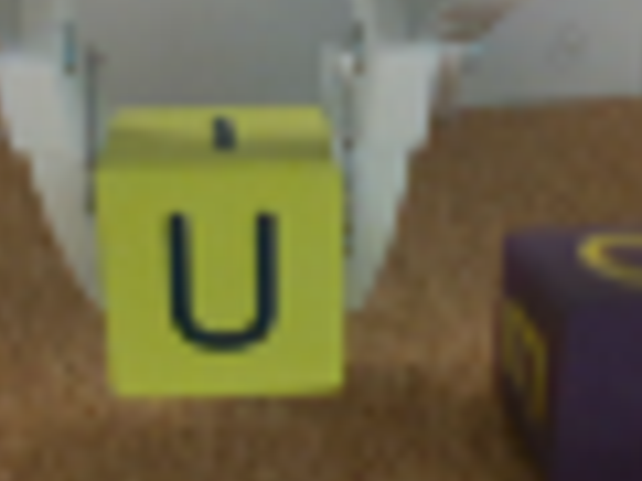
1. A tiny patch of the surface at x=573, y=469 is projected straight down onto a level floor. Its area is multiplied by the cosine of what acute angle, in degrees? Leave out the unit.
88
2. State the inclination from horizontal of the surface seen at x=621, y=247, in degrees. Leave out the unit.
3
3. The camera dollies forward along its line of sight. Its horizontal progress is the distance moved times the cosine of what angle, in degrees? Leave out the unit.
20
